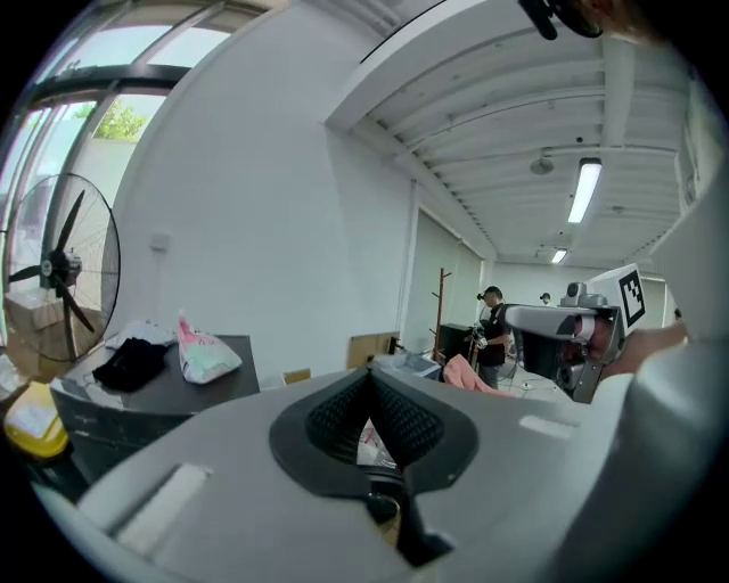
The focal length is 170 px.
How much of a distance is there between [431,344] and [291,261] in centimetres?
241.4

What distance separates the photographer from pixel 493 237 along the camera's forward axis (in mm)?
3303

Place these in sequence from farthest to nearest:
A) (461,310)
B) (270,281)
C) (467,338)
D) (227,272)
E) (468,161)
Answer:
(461,310)
(467,338)
(468,161)
(270,281)
(227,272)

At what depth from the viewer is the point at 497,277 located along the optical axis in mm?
3998

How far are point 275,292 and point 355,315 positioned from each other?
0.652 meters

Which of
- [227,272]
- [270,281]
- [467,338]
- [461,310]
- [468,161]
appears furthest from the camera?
[461,310]

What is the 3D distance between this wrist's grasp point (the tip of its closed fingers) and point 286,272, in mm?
1039

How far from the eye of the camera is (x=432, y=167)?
1729mm

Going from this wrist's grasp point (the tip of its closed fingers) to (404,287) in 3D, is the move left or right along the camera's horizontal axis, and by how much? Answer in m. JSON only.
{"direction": "right", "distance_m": 0.371}

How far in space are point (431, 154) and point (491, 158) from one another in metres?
0.646

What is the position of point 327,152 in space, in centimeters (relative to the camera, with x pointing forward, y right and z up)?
(105.4, -29.5, 99.8)

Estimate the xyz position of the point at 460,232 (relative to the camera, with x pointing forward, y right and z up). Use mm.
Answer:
(2787, 1667, 981)

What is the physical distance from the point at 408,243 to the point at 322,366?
54.82 inches

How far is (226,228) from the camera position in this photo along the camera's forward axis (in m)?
0.754

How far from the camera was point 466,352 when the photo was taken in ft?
6.149

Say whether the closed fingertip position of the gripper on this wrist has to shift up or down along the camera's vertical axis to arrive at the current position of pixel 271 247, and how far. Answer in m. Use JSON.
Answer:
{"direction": "up", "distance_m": 0.291}

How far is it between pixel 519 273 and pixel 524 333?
506.8 cm

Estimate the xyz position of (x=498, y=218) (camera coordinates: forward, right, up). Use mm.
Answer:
(2438, 2262, 1205)

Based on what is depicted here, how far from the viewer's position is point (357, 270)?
134.5 cm

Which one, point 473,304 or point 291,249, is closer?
point 291,249

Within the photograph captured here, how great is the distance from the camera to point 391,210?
1534mm

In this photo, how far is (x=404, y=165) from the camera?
4.925 ft

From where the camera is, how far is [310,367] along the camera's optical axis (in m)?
1.147

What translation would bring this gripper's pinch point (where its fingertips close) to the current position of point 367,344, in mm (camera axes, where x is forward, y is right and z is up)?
(1348, -11, -446)

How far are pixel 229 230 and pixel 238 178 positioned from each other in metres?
0.313

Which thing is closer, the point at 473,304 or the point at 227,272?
the point at 227,272
